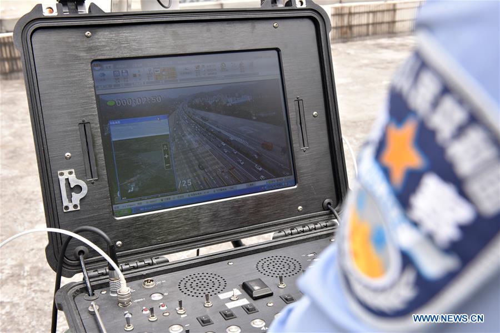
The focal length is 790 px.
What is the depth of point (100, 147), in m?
1.218
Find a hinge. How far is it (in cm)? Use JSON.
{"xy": [129, 266], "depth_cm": 121.3}
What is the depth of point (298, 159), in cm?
134.7
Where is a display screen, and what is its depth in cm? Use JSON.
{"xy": [193, 129], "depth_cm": 126.5}
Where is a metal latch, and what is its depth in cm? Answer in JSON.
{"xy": [71, 185], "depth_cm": 120.4}
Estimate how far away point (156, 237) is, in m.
1.253
